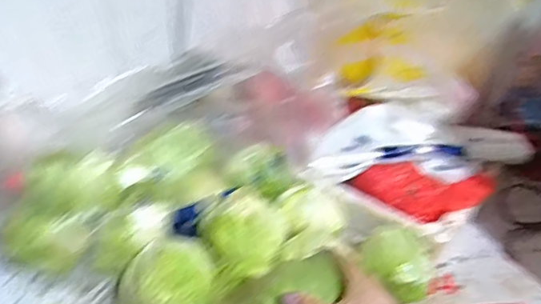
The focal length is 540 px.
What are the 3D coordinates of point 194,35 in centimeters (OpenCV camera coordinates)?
(-13.7, -20.8, 98.6)

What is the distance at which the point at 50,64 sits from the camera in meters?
0.84

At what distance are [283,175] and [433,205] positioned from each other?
9.07 inches

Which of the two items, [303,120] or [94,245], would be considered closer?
[94,245]

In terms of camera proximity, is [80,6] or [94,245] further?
[80,6]

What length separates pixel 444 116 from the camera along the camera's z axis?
87.1 centimetres

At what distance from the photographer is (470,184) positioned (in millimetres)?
786

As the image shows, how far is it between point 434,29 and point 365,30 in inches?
4.34

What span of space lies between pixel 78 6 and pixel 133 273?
417 millimetres

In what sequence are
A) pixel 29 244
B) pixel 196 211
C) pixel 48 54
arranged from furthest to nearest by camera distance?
pixel 48 54
pixel 196 211
pixel 29 244

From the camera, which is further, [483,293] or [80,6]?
[80,6]

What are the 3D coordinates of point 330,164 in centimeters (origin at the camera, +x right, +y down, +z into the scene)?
(9.6, 2.0, 84.8)

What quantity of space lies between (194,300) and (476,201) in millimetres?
433

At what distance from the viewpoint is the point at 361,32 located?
90.2cm

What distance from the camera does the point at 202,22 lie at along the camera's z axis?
0.99 metres

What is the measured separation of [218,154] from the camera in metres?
0.81

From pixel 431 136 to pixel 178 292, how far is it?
19.64 inches

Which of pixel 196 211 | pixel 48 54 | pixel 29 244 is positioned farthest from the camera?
pixel 48 54

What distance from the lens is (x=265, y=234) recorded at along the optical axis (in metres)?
0.73

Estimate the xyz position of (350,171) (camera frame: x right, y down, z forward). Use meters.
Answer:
(0.126, 0.031, 0.834)

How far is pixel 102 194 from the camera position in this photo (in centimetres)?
68.0

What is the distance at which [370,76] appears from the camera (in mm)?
900

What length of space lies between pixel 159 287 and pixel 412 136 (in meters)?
0.49
